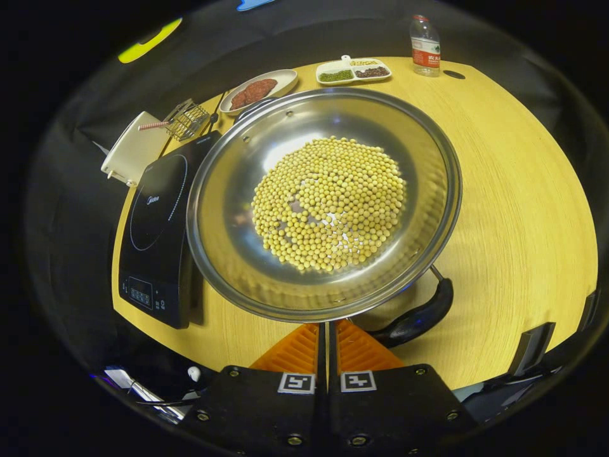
How far away from the viewer does the point at (458, 249) sit?
1: 6.5 inches
2: 4.4 inches
Answer: 1: 6.5 inches
Compared to the point at (304, 360), how much farther from the lens is the point at (285, 171)?
1: 5.7 inches
2: 2.8 inches
Answer: 1: 5.7 inches
How far is the point at (184, 326) from me, looking through this camera?
1: 2.3 inches
2: 4.3 inches
3: 1.2 inches
4: 8.3 inches
Answer: 4: 8.3 inches
From where this photo was taken, how far away is the point at (222, 338)?
1: 9.1 inches
2: 4.4 inches
3: 39.4 inches
4: 18.9 inches
Answer: 1: 9.1 inches
I'm checking: the point at (174, 315) further than 20 inches from the camera?
1: Yes
2: No
Answer: 2: No
How far is the point at (184, 326) away from the point at (174, 315)?
1: 0.9 inches
2: 1.8 inches
Answer: 1: 0.9 inches
